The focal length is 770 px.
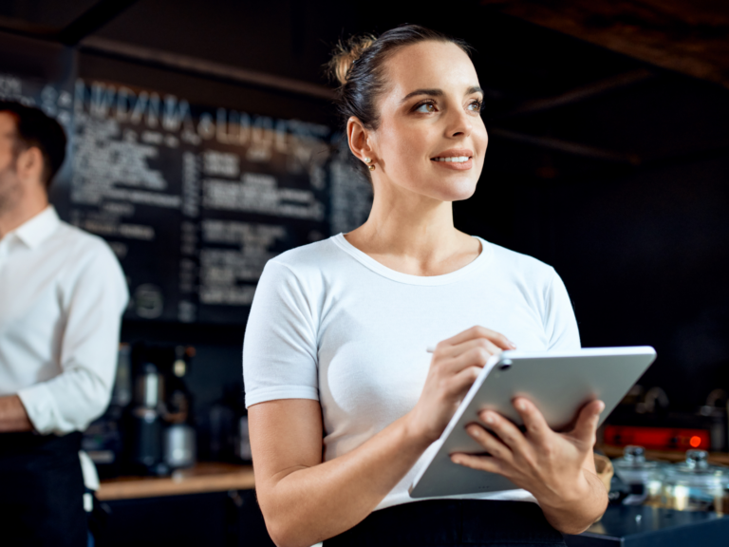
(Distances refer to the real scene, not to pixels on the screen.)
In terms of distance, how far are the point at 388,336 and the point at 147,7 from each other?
289 centimetres

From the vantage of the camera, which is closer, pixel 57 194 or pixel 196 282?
pixel 57 194

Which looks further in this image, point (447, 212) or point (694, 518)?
point (694, 518)

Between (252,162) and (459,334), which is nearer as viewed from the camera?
(459,334)

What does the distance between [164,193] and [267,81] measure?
0.65m

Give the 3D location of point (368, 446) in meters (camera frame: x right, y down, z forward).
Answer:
(0.00, 0.19, 0.85)

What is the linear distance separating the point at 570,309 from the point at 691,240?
339cm

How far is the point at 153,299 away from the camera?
324cm

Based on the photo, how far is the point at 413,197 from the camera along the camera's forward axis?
1061mm

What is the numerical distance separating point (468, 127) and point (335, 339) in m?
0.32

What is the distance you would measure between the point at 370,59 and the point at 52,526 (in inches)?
56.0

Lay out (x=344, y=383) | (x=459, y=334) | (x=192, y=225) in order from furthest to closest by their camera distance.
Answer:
(x=192, y=225), (x=344, y=383), (x=459, y=334)

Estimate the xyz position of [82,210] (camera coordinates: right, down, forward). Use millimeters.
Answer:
(-1145, -256, 3100)

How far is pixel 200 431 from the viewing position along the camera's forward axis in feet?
11.5

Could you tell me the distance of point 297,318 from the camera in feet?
3.23

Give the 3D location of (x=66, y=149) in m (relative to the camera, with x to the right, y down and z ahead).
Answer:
(-1.08, -0.45, 2.77)

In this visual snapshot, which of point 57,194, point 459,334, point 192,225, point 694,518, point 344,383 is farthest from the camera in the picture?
point 192,225

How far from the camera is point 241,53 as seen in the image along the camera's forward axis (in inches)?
144

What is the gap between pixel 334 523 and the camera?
891 millimetres

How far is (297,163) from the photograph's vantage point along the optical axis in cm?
370

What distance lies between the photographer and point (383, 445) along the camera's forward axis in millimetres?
835

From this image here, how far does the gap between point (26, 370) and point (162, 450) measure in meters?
1.11

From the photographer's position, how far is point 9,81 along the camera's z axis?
2762mm
